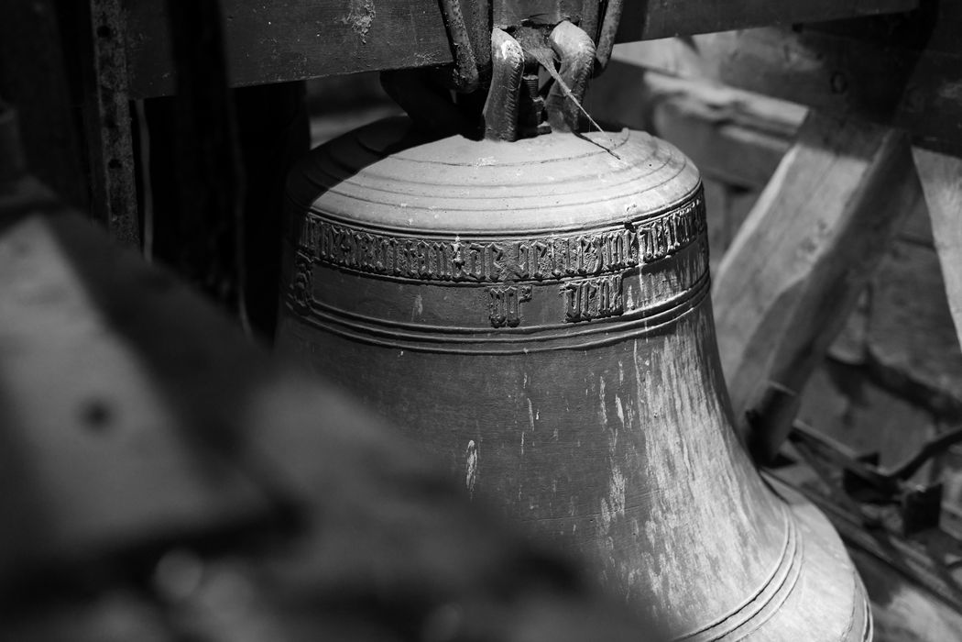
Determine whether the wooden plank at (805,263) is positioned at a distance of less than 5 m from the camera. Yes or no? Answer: Yes
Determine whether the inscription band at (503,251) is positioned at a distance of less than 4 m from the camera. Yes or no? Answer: Yes
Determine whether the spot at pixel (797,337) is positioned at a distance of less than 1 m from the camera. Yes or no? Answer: No
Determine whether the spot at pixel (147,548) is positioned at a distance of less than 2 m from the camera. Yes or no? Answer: Yes
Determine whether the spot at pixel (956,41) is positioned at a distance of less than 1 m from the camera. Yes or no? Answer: No
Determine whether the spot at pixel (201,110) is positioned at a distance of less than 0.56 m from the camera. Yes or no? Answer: No
